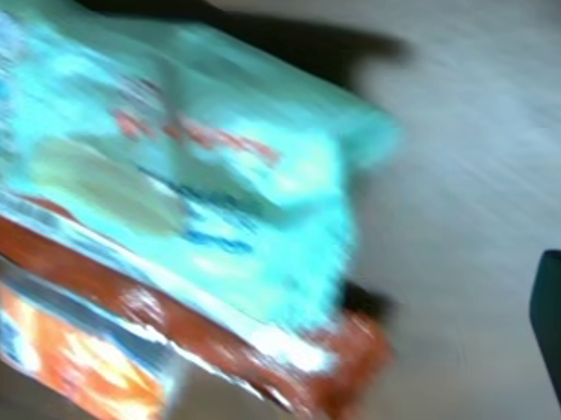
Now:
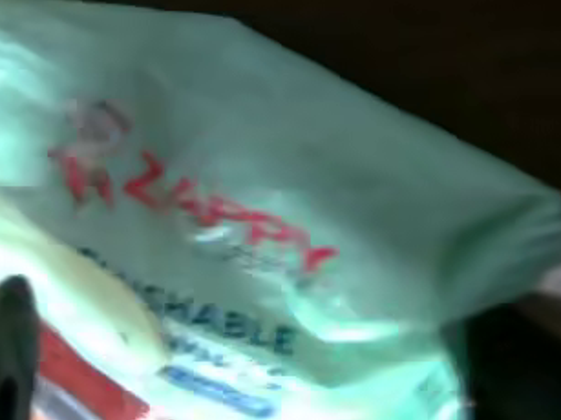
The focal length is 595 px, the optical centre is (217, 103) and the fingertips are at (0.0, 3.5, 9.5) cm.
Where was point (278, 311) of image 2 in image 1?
[252, 191]
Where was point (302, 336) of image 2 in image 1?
[266, 204]
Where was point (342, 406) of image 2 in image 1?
[289, 241]
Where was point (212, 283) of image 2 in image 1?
[214, 180]
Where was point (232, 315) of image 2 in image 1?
[228, 196]
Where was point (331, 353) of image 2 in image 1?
[282, 211]
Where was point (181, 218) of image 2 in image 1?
[194, 144]
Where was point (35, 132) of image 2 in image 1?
[99, 100]
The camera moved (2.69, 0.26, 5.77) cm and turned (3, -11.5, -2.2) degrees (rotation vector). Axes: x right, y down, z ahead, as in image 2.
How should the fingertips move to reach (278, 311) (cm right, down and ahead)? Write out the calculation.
Same point in image 1: (252, 191)
Lens distortion: small
Without the rotation = (252, 191) rotated by (-3, 11.5, 2.2) degrees = (372, 230)
Disparity in x = 372 - 278 = 94 px
Pixels from centre = 372 - 217 = 155 px
Depth = (focal length * move right - pixels from centre * move ahead) / disparity = (595 * 2.69 - 155 * 5.77) / 94 = (1600.55 - 894.35) / 94 = 706.2 / 94 = 7.5 cm
Right of the camera = (x - centre x) * depth / focal length = (278 - 217) * 7.5 / 595 = 0.8 cm
Down from the camera = (y - centre y) * depth / focal length = (311 - 103) * 7.5 / 595 = 2.6 cm
From the fingertips = (right, down, depth) - fingertips = (0.8, 2.6, 7.5) - (0.0, 3.5, 9.5) = (0.8, -0.9, -2.0) cm
Between the fingers? maybe
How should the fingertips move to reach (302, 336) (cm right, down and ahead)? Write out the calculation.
Same point in image 1: (266, 204)
Lens distortion: small
Without the rotation = (266, 204) rotated by (-3, 11.5, 2.2) degrees = (386, 245)
Disparity in y = 245 - 336 = -91 px
Pixels from centre = 245 - 103 = 142 px
Depth = (focal length * move down - pixels from centre * move ahead) / disparity = (595 * 0.26 - 142 * 5.77) / (-91) = (154.7 - 819.34) / (-91) = -664.64 / (-91) = 7.3 cm
Right of the camera = (x - centre x) * depth / focal length = (302 - 217) * 7.3 / 595 = 1.0 cm
Down from the camera = (y - centre y) * depth / focal length = (336 - 103) * 7.3 / 595 = 2.9 cm
From the fingertips = (right, down, depth) - fingertips = (1.0, 2.9, 7.3) - (0.0, 3.5, 9.5) = (1.0, -0.6, -2.2) cm
Between the fingers? maybe
